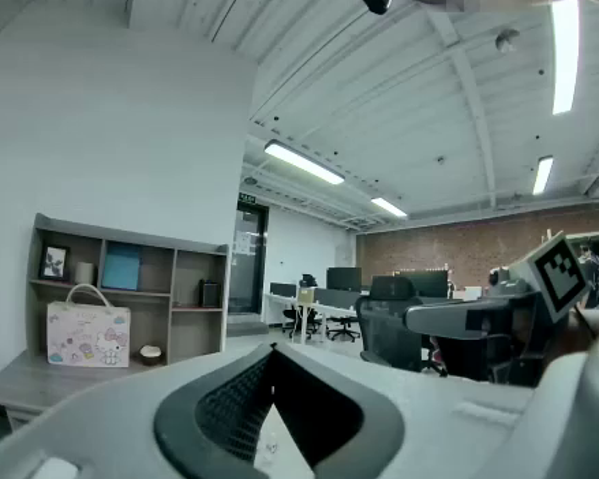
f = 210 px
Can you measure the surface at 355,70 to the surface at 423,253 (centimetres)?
I'd say 452.6 centimetres.
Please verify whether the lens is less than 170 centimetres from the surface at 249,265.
no
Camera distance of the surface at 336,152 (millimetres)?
The camera is 2832 millimetres from the surface at 336,152.
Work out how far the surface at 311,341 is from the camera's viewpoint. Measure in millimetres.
Around 3550 millimetres.
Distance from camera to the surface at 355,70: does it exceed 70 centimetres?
yes
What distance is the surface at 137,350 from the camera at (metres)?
Approximately 0.738 metres.
